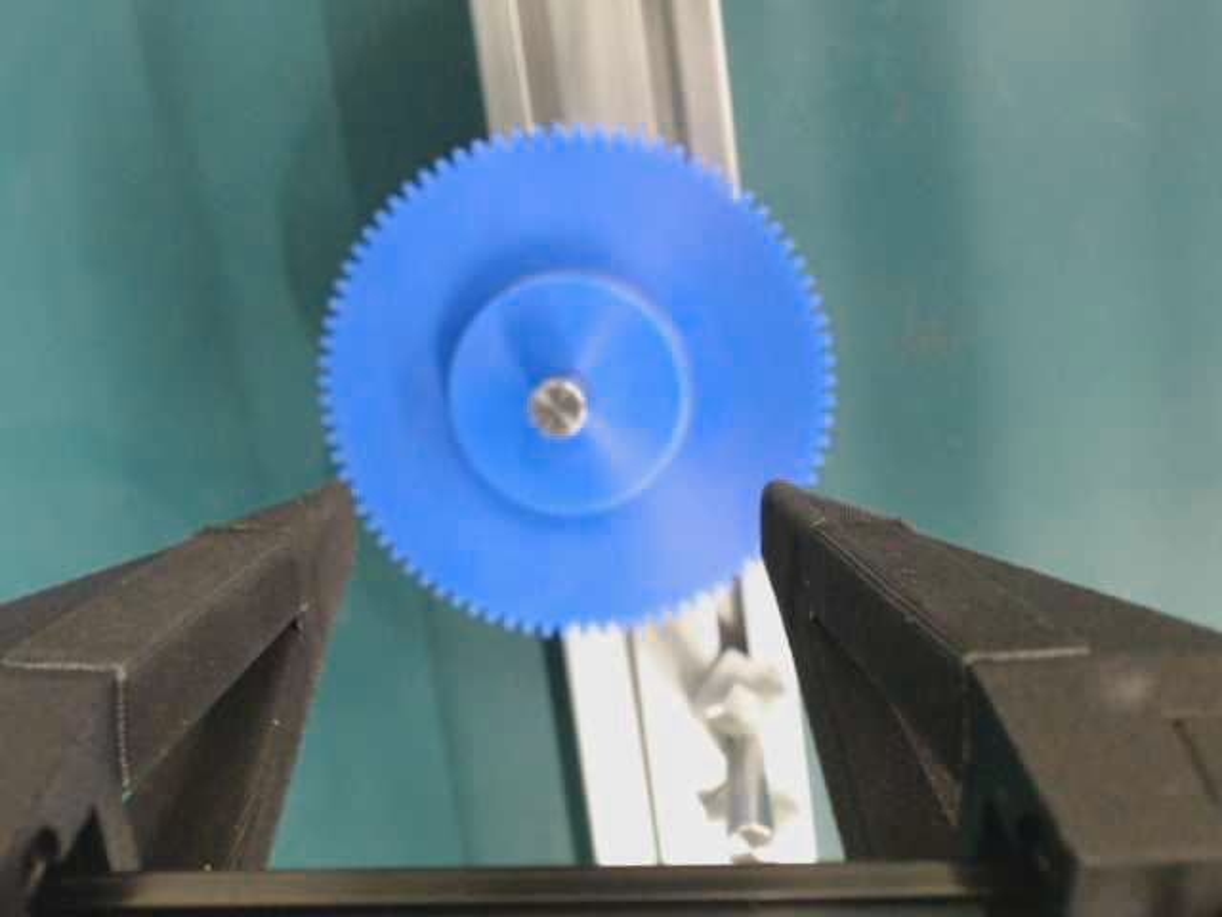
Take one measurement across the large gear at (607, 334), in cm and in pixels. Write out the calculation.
Physical size ≈ 12.0 cm
Edges: (415, 572), (729, 184)
Size in pixels = sqrt((729 - 415)^2 + (572 - 184)^2) = 499 px
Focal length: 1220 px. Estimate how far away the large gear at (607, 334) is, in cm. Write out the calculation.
Depth = focal length * physical size / size in pixels = 1220 * 12.0 / 499 = 29.3 cm
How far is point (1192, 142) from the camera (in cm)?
31.0
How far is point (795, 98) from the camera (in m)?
0.318
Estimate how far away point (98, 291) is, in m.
0.345
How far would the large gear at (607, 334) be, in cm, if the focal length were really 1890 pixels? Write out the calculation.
Depth = focal length * physical size / size in pixels = 1890 * 12.0 / 499 = 45.5 cm
